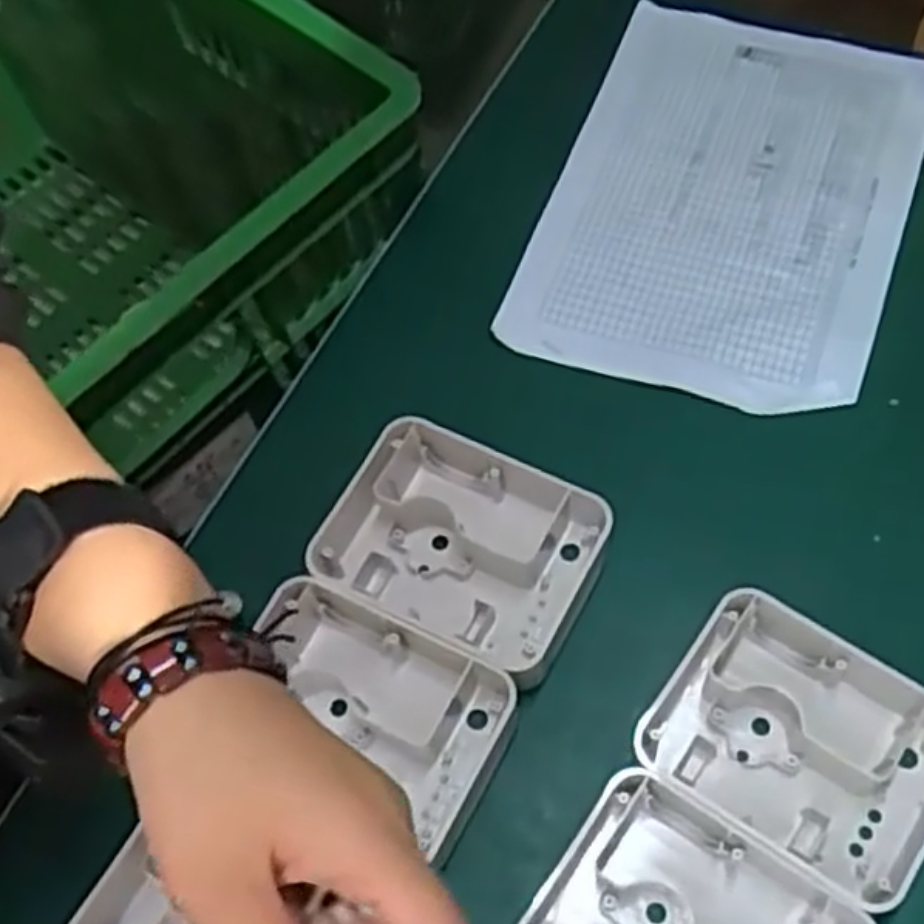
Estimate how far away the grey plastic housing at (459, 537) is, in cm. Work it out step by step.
Edges: (346, 486), (579, 610)
Actual size ~ 13.2 cm
Apparent size = sqrt((579 - 346)**2 + (610 - 486)**2) = 264 px
Focal length ~ 1010 px
Depth = focal length * actual size / apparent size = 1010 * 13.2 / 264 = 50.5 cm
